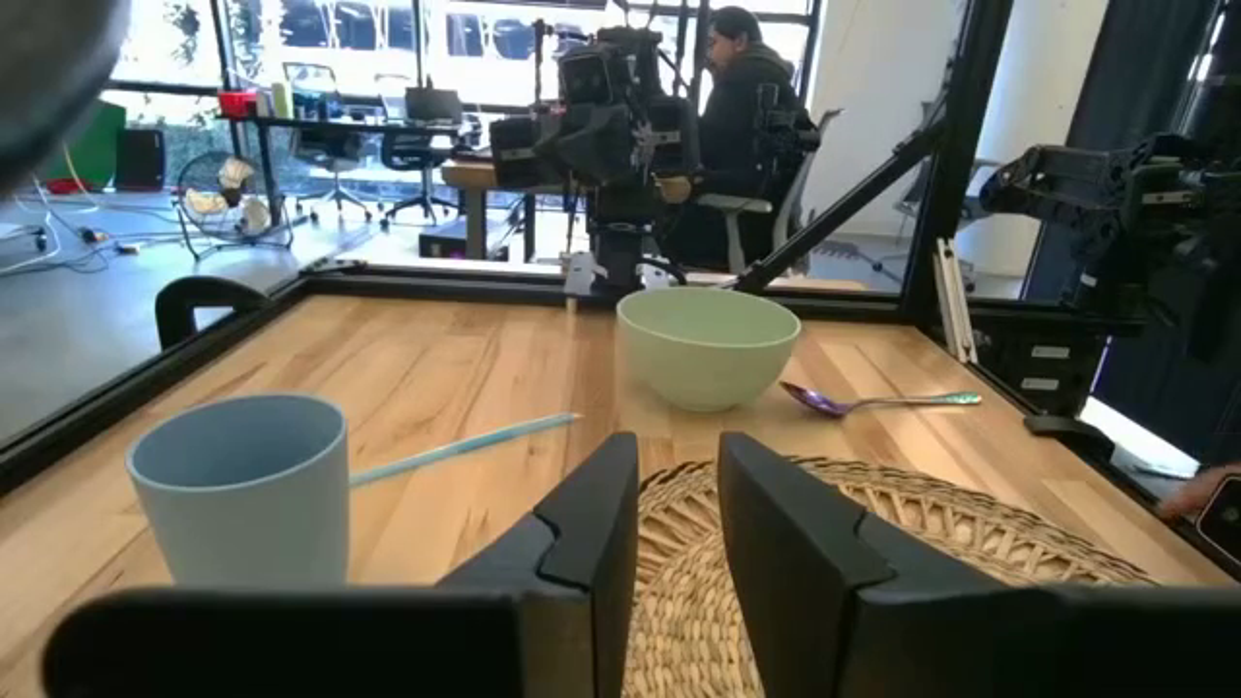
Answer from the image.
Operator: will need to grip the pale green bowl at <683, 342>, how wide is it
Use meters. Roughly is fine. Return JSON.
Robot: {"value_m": 0.14}
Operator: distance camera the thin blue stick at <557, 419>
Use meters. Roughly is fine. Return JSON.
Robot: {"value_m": 0.50}
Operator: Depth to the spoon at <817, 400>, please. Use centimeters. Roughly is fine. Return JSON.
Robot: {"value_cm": 54}
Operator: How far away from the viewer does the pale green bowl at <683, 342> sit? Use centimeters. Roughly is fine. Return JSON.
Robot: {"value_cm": 47}
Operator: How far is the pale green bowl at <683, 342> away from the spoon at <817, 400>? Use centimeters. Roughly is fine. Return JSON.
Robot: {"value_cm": 15}
